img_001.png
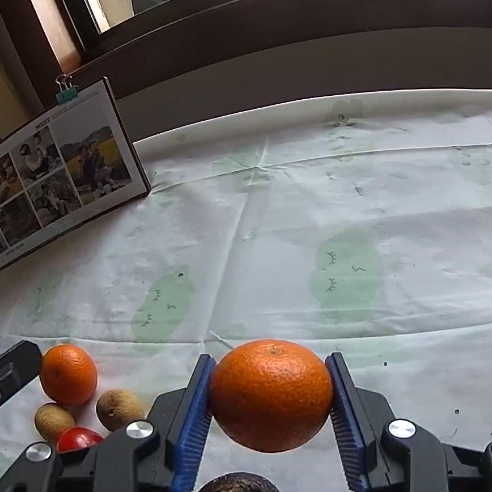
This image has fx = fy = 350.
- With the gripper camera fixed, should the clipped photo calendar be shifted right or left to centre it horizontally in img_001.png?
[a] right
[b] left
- a
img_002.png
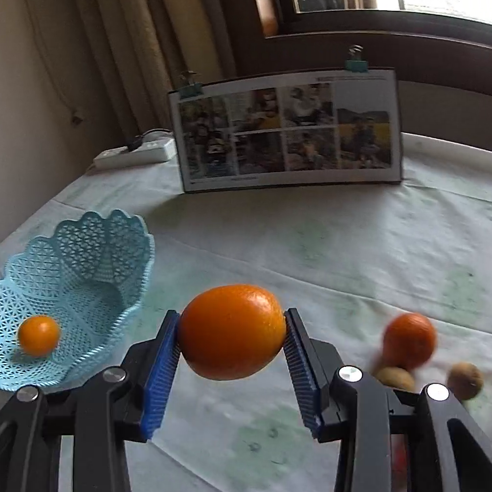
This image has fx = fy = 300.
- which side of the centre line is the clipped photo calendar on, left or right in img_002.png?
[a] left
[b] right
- b
